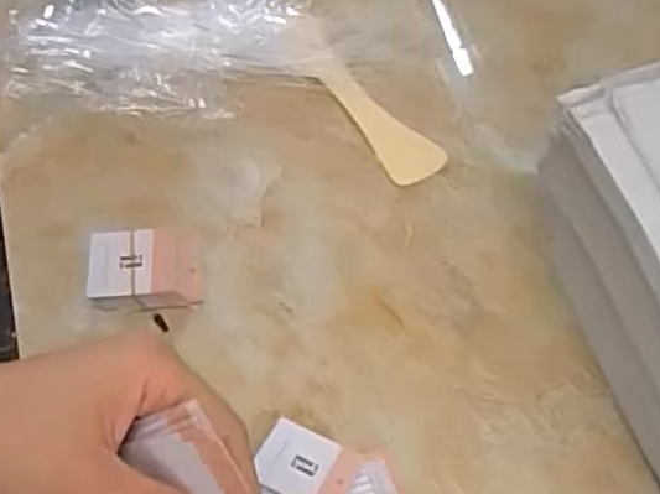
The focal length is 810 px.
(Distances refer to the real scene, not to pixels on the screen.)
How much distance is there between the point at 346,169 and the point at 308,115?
0.140 feet

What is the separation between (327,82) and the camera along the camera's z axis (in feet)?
1.677

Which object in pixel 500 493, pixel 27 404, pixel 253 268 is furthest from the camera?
pixel 253 268

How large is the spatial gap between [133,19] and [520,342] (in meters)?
0.286

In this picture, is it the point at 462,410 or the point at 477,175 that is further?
the point at 477,175

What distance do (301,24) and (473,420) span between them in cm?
26.8

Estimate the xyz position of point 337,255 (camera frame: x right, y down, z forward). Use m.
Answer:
(0.004, 0.005, 0.468)

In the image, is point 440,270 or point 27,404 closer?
point 27,404

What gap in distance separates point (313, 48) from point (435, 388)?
22.7 cm

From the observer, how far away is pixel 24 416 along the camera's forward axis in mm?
269

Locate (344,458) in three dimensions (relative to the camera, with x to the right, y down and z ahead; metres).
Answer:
(0.007, 0.107, 0.410)

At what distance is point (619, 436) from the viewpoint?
0.427 metres

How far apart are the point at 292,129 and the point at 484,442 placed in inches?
8.50

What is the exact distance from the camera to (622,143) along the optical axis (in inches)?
15.18

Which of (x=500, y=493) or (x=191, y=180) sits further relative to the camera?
(x=191, y=180)

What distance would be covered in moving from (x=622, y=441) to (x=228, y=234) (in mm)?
239

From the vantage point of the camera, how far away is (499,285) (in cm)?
45.9

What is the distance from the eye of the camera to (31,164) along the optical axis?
49.5cm

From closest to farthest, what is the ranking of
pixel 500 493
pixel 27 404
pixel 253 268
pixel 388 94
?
pixel 27 404
pixel 500 493
pixel 253 268
pixel 388 94

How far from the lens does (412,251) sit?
1.541ft

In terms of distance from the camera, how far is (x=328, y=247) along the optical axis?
1.544 feet

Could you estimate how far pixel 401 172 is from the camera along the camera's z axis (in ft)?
1.604

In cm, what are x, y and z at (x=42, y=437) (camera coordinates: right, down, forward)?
(-9.7, 6.5, 26.6)
